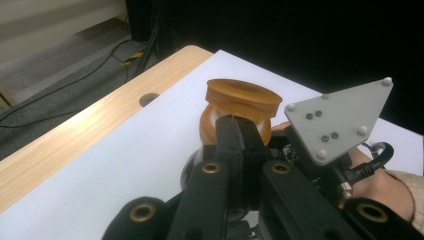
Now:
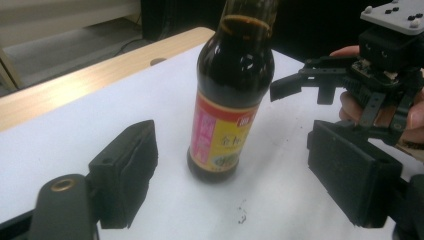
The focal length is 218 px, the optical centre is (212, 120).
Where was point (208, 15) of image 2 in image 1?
[197, 15]
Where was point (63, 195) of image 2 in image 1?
on the gripper
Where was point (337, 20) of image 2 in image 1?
[331, 22]
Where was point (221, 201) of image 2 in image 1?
out of view
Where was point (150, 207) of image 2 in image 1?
out of view
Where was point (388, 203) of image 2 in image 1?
on the gripper
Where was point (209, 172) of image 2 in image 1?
out of view
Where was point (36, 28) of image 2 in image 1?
[21, 43]
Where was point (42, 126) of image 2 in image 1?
[39, 201]
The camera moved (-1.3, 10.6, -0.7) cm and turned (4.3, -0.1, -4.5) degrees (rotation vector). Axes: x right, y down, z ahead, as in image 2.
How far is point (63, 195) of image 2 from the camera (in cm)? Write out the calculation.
In image 1: it moves with the camera, so can't triangulate
Estimated depth ≈ 5.7 cm
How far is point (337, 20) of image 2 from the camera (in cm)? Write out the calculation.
In image 1: (331, 22)
Lens distortion: small
Corrected for the turn = (331, 22) rotated by (-4.3, 0.1, 4.5) degrees = (335, 50)
Disparity in y = 50 - 20 = 30 px
Pixels from centre = 50 - 120 = -70 px
Depth = (focal length × move down - pixels from centre × move ahead) / disparity = (218 × 10.6 - (-70) × (-0.7)) / 30 = (2310.8 - 49) / 30 = 2261.8 / 30 = 75.4 cm
